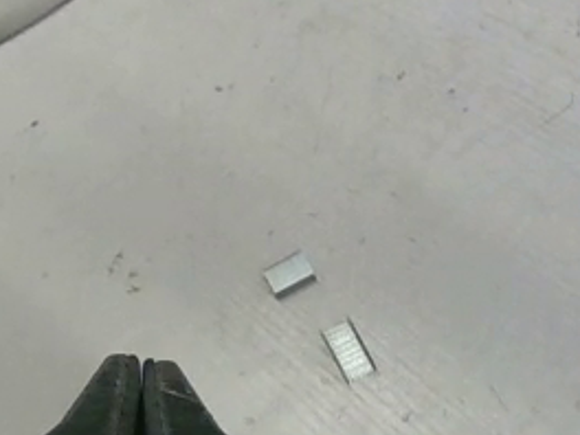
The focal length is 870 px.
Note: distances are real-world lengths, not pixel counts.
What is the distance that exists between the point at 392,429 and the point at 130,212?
0.155 metres

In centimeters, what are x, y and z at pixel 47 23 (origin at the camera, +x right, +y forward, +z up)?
(-13.3, 46.5, 10.7)

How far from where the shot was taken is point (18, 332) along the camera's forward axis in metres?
0.383

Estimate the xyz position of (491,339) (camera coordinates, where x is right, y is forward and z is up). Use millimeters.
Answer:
(76, 344, -47)

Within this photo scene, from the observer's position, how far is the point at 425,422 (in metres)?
0.334

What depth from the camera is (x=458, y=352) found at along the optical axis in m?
0.344

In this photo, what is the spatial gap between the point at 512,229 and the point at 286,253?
9.1cm

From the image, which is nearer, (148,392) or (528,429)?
(148,392)

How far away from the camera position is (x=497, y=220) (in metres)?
0.366

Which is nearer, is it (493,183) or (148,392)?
(148,392)

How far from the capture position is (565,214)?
14.26 inches

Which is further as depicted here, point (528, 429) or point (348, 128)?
point (348, 128)

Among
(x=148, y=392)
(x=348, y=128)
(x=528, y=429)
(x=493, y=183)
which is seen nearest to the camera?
(x=148, y=392)

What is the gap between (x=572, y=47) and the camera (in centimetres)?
39.6

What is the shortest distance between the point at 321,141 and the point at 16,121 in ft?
0.528

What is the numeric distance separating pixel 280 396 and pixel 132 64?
0.629 feet

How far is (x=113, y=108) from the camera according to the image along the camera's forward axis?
0.429m

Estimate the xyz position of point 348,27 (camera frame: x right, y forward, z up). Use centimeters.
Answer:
(2.6, 42.4, 8.9)

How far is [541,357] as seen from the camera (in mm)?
338

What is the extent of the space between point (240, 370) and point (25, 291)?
0.113 m

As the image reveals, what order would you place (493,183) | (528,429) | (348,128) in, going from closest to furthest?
(528,429) < (493,183) < (348,128)

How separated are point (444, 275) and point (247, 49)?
0.152m

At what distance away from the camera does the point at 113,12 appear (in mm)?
458
